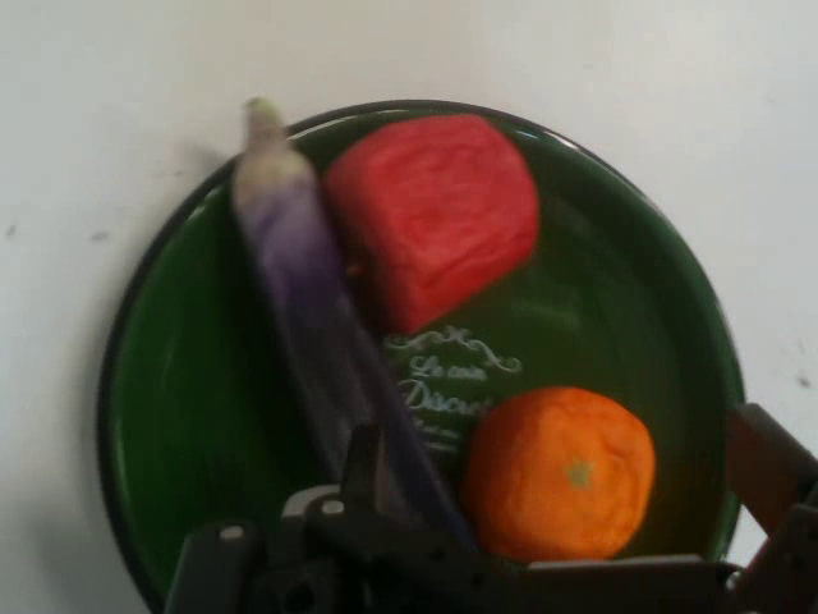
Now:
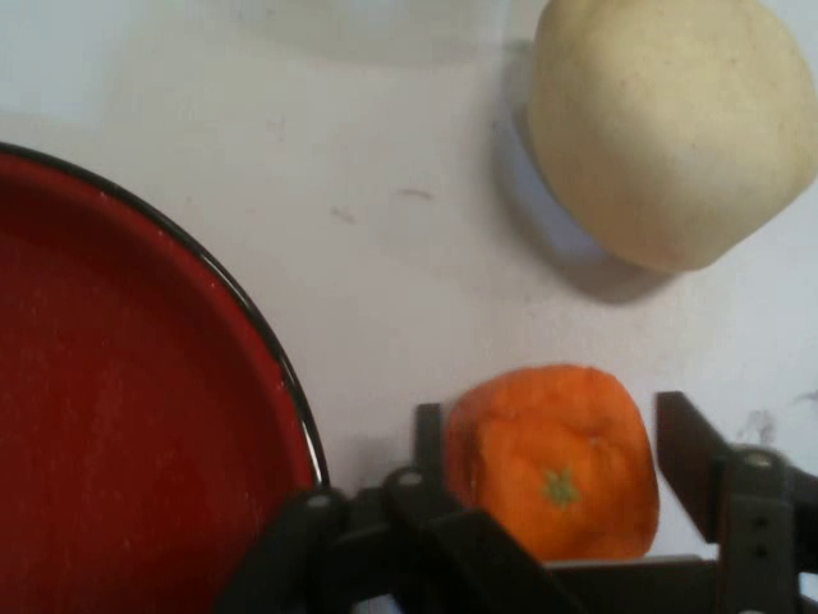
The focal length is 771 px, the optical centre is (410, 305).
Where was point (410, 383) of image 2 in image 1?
out of view
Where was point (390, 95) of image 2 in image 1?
out of view
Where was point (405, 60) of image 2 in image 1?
out of view
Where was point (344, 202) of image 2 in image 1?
out of view
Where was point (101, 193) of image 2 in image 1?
out of view
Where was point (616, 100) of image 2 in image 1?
out of view
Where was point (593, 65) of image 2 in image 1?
out of view
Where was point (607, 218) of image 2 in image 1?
out of view
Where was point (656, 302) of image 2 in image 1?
out of view
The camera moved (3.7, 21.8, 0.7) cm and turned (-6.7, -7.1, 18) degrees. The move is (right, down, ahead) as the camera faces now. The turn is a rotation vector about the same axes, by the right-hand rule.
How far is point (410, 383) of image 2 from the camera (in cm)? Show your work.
Same point in image 1: out of view, so can't triangulate
Depth by eye ~ 23.9 cm
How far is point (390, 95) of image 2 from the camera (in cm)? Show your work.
Same point in image 1: out of view, so can't triangulate
Depth by eye ~ 25.5 cm
